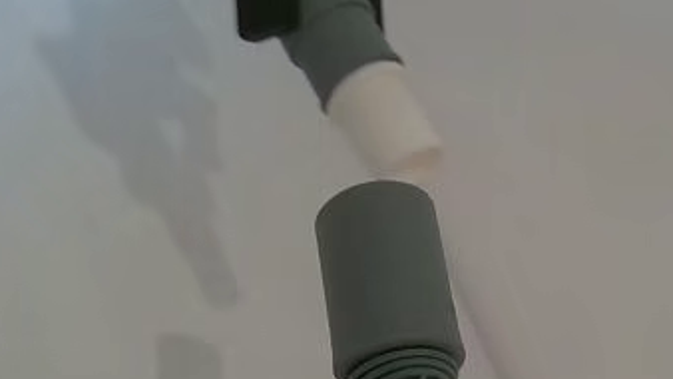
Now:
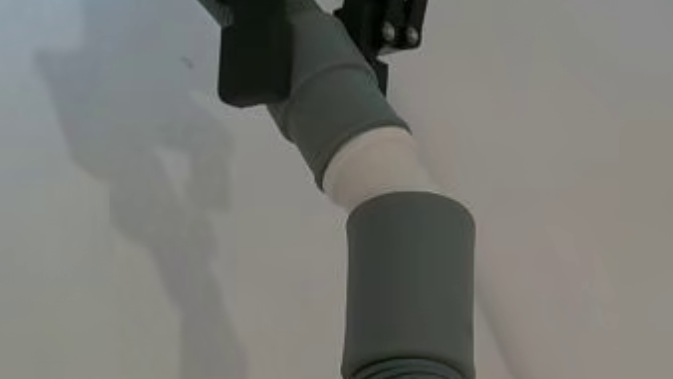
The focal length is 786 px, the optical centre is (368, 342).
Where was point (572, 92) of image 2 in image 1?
[538, 79]
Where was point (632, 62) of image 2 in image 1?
[594, 49]
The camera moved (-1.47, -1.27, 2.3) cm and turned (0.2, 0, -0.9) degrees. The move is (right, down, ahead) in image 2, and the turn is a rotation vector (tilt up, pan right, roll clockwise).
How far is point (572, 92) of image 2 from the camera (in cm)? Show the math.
Same point in image 1: (538, 79)
Lens distortion: small
With the camera's turn undone = (538, 79) rotated by (-0.2, 0, 0.9) degrees = (542, 85)
Disparity in x = 542 − 572 = -30 px
Pixels from centre = 542 − 368 = 174 px
Depth = (focal length × move right − pixels from centre × move ahead) / disparity = (786 × (-1.47) − 174 × 2.3) / (-30) = (-1155.42 − 400.2) / (-30) = -1555.62 / (-30) = 51.9 cm
